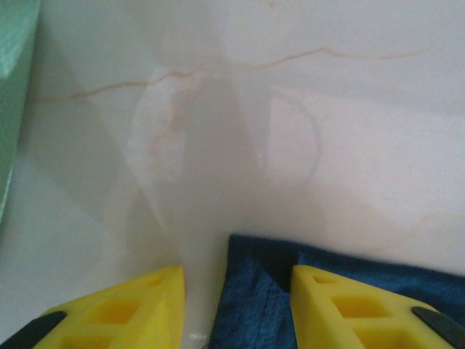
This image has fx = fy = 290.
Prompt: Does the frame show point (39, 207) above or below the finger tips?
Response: above

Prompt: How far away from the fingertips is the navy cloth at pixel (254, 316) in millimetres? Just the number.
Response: 15

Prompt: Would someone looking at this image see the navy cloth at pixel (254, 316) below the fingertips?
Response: yes

